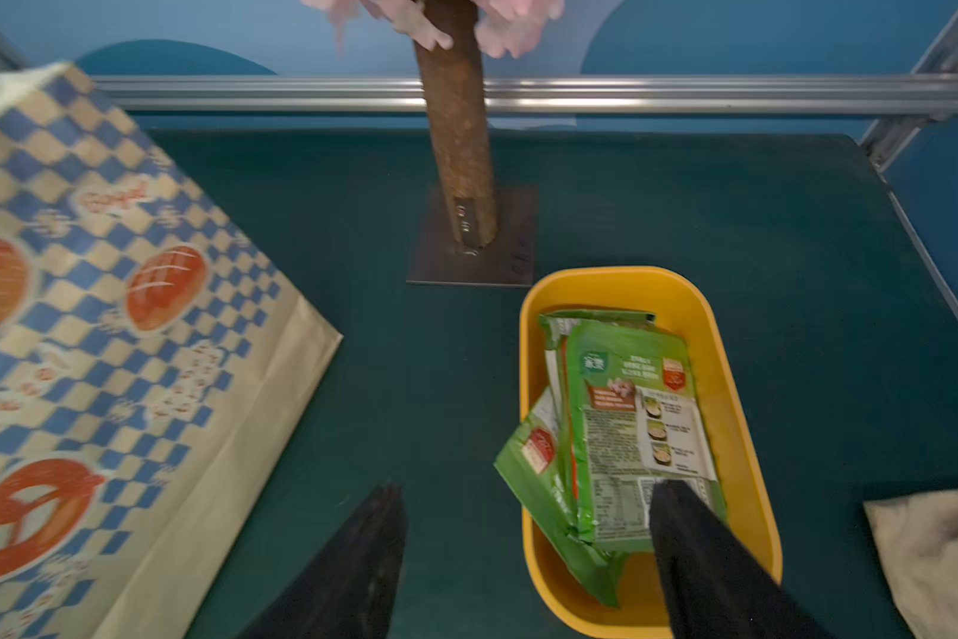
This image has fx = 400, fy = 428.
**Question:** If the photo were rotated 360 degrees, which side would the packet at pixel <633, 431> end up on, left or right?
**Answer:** right

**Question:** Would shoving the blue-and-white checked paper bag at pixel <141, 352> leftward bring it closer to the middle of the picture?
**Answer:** no

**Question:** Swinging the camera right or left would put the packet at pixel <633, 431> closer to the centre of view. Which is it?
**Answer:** right

